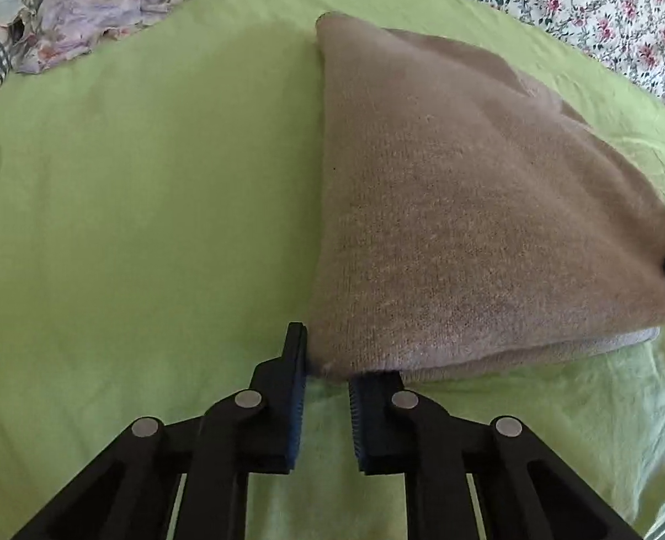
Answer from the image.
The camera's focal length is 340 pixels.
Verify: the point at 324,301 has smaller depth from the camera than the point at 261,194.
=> Yes.
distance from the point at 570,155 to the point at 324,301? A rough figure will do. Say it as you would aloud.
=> Sixteen centimetres.
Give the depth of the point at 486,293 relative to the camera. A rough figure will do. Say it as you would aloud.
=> Ten centimetres.
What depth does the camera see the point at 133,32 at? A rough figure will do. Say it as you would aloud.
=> Twenty-eight centimetres.
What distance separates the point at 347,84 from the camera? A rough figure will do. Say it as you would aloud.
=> Seventeen centimetres.
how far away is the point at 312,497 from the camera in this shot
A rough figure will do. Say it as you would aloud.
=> Ten centimetres.
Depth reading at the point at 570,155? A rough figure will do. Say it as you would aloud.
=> Fifteen centimetres.
